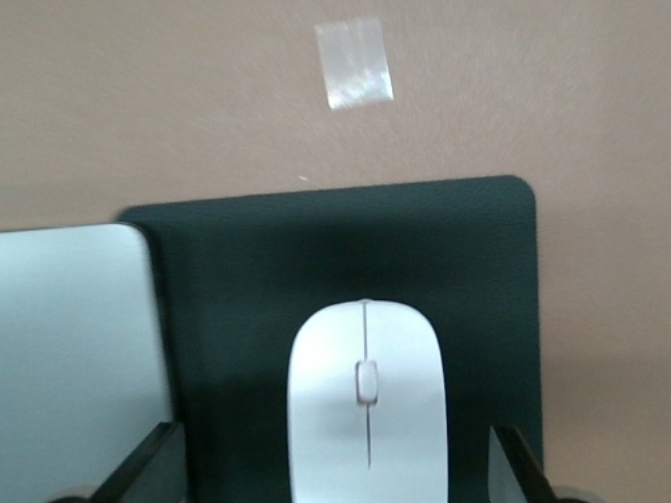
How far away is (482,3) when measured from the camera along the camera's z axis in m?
0.178

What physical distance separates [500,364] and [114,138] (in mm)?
167

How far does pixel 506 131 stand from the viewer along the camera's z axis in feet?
0.604

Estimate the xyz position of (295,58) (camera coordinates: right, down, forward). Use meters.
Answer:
(-0.014, -0.069, 0.184)

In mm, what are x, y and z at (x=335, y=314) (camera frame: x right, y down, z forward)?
(0, 23, 195)

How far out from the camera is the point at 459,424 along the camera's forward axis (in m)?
0.201

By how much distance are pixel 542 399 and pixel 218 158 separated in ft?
0.508

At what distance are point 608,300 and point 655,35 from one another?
99 millimetres

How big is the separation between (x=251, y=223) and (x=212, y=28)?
0.230 feet

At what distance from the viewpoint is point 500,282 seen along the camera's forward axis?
7.54 inches

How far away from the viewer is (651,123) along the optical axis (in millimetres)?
181

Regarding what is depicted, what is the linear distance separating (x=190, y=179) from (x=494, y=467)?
140mm

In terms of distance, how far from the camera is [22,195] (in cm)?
19.6

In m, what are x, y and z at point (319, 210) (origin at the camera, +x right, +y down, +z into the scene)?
(-0.006, -0.015, 0.191)

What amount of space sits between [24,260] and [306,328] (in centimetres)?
10.3

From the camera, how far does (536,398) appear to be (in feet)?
0.647

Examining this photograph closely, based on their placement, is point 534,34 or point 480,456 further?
point 480,456

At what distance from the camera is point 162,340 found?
19.8cm

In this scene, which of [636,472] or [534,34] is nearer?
[534,34]

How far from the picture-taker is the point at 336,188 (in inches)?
7.49

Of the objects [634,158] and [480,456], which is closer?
[634,158]
